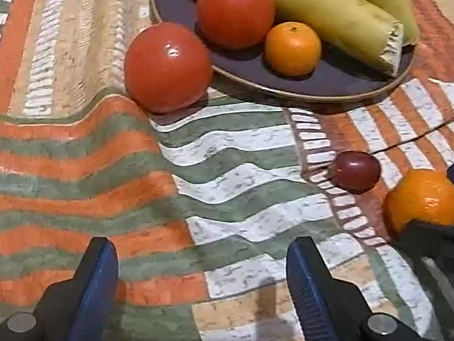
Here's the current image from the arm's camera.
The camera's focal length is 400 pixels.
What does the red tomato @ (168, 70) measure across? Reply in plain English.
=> To grasp the red tomato @ (168, 70), the gripper must open about 44mm.
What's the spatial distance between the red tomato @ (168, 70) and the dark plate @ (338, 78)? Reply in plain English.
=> distance from the red tomato @ (168, 70) to the dark plate @ (338, 78) is roughly 111mm
